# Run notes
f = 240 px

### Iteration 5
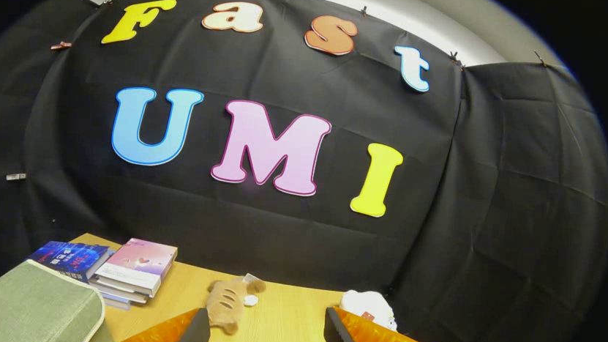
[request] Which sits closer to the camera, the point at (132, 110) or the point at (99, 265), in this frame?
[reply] point at (99, 265)

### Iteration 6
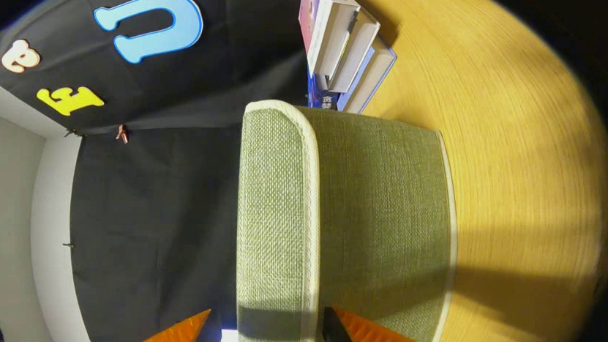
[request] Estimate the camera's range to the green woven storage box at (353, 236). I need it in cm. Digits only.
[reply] 15.8
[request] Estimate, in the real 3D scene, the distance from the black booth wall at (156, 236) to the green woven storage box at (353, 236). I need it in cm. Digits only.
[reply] 114.4
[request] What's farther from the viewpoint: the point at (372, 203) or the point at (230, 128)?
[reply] point at (230, 128)
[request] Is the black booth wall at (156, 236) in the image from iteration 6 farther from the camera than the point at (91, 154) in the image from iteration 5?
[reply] Yes.
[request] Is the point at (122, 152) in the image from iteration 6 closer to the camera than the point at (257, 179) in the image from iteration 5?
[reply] No.
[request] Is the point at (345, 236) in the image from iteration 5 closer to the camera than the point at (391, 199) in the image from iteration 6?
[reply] No.
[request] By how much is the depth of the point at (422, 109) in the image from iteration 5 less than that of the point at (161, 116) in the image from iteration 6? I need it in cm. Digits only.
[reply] 14.6
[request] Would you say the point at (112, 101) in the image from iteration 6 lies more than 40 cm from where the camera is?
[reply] Yes.
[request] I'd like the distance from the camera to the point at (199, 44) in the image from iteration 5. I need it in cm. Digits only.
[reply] 72.8
